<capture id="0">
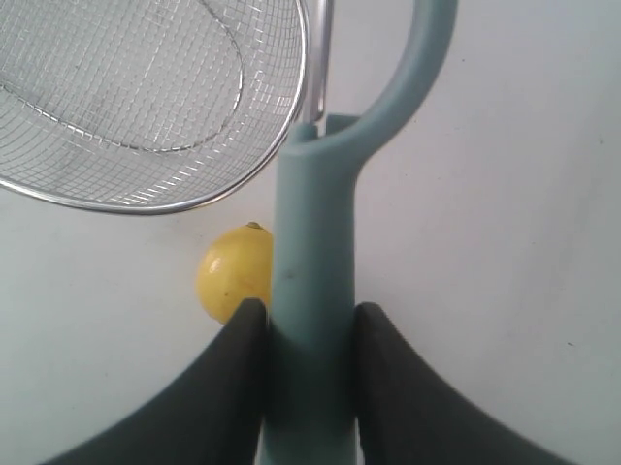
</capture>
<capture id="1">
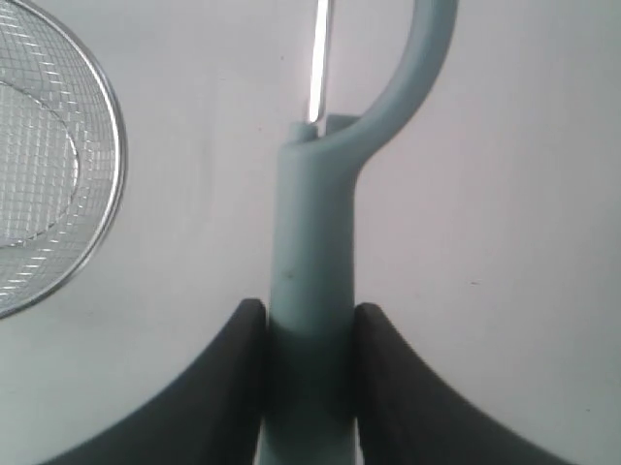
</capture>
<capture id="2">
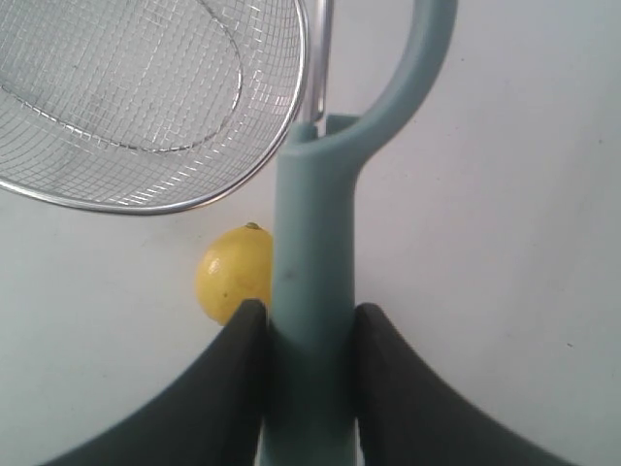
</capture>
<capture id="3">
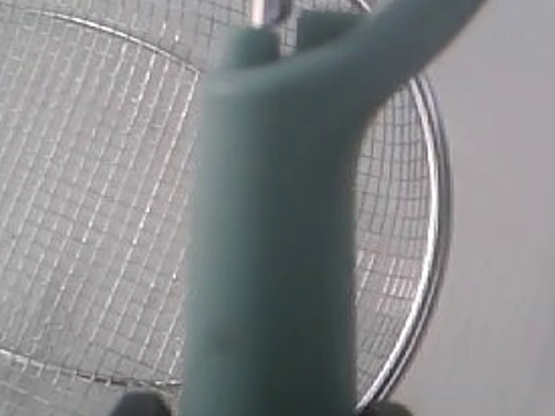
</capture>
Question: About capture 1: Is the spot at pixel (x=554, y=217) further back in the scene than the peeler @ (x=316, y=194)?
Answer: Yes.

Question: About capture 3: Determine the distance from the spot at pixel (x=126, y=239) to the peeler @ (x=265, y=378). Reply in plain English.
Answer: It's about 0.270 m.

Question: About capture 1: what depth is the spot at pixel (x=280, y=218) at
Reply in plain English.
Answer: Approximately 0.107 m.

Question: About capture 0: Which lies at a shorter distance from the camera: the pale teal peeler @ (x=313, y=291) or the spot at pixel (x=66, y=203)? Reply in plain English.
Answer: The pale teal peeler @ (x=313, y=291).

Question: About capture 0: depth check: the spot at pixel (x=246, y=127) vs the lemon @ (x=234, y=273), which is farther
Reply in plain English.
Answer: That would be the spot at pixel (x=246, y=127).

